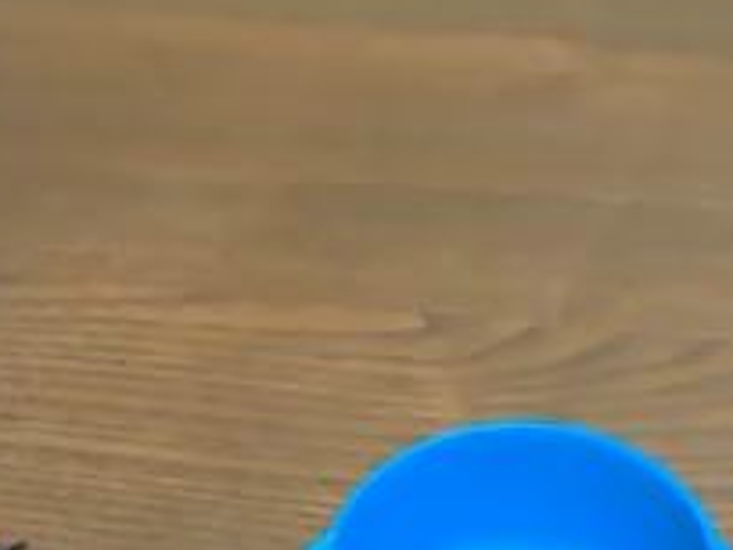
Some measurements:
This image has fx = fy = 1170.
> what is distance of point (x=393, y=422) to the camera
I'd estimate 36.5 centimeters.
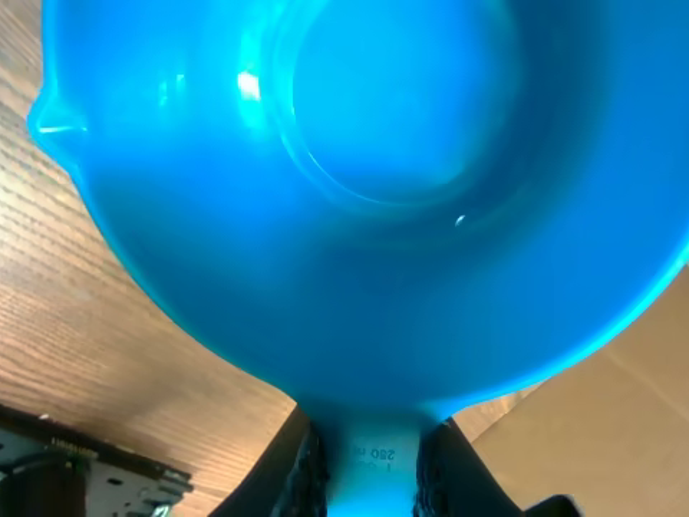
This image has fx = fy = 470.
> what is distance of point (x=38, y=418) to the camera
I'd estimate 39.9 centimeters.
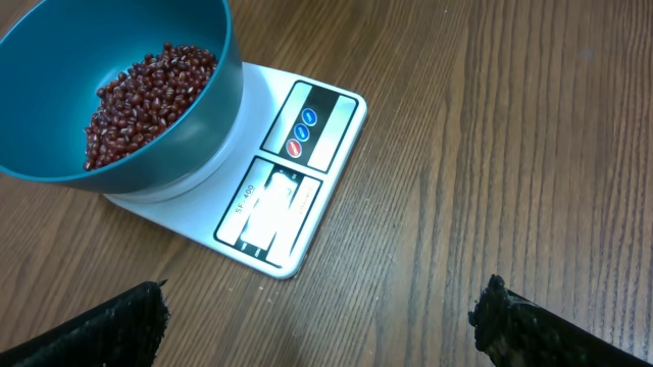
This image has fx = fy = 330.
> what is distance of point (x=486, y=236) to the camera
I'd estimate 21.9 centimeters.
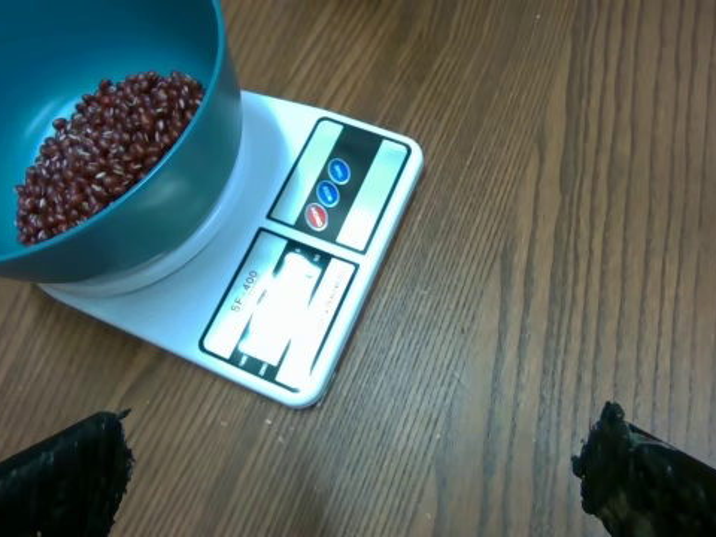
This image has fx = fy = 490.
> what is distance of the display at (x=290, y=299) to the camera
I'd estimate 23.5 centimeters.
